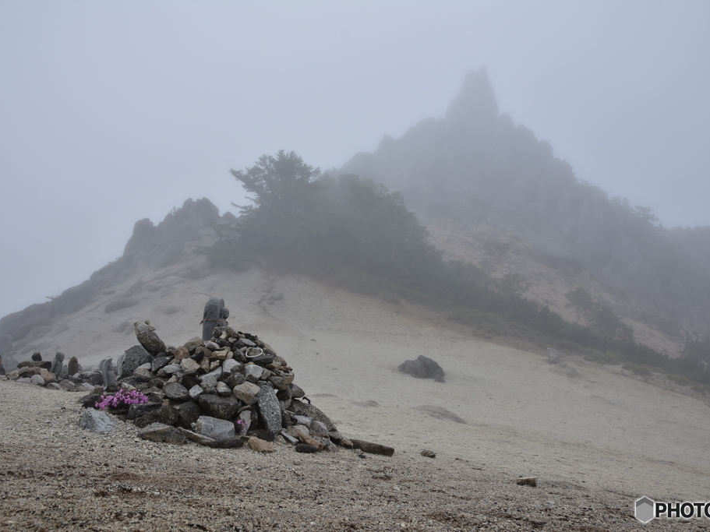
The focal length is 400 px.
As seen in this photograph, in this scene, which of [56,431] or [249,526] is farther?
[56,431]

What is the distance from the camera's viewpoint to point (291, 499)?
11.7ft

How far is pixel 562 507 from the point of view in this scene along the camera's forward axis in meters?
4.13

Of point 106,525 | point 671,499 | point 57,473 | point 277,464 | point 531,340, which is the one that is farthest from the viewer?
point 531,340

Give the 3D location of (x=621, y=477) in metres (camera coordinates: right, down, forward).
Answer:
(4.81, 3.82, 7.06)

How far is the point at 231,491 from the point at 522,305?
30.9 metres

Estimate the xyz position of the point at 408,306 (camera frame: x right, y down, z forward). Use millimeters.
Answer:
(4056, 3034, 29989)

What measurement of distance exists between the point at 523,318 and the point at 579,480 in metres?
25.5

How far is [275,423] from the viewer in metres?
5.82

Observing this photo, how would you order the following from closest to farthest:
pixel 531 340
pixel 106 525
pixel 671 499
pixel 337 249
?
1. pixel 106 525
2. pixel 671 499
3. pixel 531 340
4. pixel 337 249

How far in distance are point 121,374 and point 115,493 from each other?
4.00 meters

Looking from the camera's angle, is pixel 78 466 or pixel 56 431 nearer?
pixel 78 466

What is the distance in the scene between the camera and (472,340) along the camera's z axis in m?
24.9

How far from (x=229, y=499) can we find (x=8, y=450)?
234 centimetres

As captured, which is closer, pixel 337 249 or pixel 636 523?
pixel 636 523

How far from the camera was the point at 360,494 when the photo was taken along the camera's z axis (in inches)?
156

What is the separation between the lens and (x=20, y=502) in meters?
2.82

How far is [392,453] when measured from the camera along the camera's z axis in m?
6.18

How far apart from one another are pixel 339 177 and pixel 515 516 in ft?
138

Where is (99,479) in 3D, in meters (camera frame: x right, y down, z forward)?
(-2.13, 1.78, 3.46)

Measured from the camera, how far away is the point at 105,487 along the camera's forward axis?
10.8 feet

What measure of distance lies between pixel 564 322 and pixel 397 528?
99.7ft

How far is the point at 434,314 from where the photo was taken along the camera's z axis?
2931 cm
